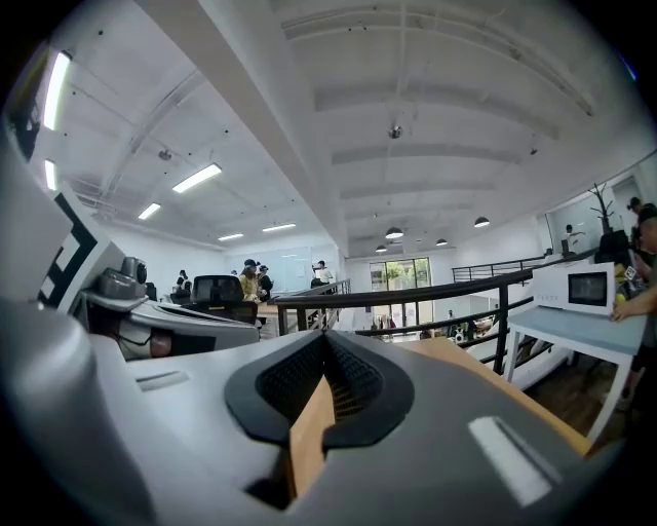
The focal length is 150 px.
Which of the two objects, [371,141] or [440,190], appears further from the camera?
[440,190]

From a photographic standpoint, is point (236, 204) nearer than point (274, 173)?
No

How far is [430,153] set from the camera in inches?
111.38

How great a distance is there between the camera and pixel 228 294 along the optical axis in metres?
0.895

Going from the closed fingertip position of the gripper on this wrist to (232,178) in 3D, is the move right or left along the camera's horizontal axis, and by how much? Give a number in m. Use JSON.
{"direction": "left", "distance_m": 2.447}

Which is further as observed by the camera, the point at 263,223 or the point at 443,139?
the point at 263,223

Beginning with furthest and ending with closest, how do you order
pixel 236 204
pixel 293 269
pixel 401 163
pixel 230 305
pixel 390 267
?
pixel 390 267, pixel 293 269, pixel 236 204, pixel 401 163, pixel 230 305

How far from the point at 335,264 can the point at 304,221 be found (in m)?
2.088

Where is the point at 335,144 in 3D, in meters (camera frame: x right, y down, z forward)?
(0.125, -2.303, 2.733)

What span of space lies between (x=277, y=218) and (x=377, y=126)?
15.182ft

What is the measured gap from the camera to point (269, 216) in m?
5.733

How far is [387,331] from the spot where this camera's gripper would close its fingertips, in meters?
0.947

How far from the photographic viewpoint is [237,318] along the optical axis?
0.933 m

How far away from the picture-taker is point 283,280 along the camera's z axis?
570.4 cm

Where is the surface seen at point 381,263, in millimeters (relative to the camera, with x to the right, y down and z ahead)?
(2342, 244, 6734)

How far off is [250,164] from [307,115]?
1.767m

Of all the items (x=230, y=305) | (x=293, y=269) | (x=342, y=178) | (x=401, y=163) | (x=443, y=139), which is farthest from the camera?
(x=293, y=269)

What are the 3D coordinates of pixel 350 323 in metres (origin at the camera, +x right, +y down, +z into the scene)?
(0.526, 1.589, 3.602)

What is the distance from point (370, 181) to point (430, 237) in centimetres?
425.9

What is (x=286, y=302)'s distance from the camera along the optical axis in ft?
3.228

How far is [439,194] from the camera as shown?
4.377 meters

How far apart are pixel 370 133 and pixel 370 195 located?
2.110 m

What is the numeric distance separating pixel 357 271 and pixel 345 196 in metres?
3.500

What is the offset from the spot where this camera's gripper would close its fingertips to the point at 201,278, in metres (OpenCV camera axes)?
(-0.791, 0.078, 0.703)

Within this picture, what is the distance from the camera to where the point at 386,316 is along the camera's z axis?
756.1 cm

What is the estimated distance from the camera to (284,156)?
1.200m

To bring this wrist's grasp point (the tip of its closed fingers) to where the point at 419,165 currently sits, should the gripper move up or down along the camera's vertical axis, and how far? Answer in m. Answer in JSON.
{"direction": "up", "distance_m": 2.397}
